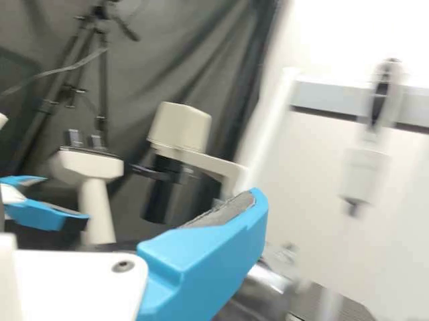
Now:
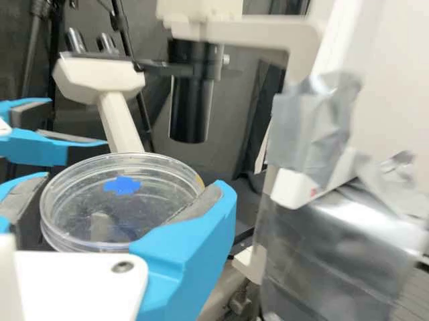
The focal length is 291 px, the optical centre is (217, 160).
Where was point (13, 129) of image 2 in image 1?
[27, 199]
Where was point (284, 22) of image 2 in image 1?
[225, 162]
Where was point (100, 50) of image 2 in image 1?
[90, 145]
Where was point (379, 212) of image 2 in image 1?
[267, 270]
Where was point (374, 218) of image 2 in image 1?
[264, 273]
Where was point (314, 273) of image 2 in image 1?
[231, 311]
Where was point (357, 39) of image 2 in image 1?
[259, 177]
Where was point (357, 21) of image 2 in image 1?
[259, 169]
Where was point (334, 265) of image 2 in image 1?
[243, 304]
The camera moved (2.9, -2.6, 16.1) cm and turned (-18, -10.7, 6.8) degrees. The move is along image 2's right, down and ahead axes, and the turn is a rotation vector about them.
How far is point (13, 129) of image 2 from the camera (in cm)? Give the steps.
Same point in image 1: (27, 199)
Lens distortion: small
Without the rotation = (27, 199) rotated by (18, 10.7, -6.8) degrees = (97, 125)
Shift in x = 97 - 13 = 84 px
Pixels from centre = 97 - 217 = -120 px
Depth = (focal length × move right - pixels from centre × move ahead) / shift = (291 × 2.9 - (-120) × 16.1) / 84 = (843.9 - (-1932)) / 84 = 2775.9 / 84 = 33.0 cm
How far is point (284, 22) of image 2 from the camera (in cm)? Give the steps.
Same point in image 1: (225, 162)
Lens distortion: small
Without the rotation = (225, 162) rotated by (18, 10.7, -6.8) degrees = (277, 62)
Shift in y = 62 - 22 = 40 px
Pixels from centre = 62 - 160 = -98 px
Depth = (focal length × move down - pixels from centre × move ahead) / shift = (291 × (-2.6) - (-98) × 16.1) / 40 = (-756.6 - (-1577.8)) / 40 = 821.2 / 40 = 20.5 cm
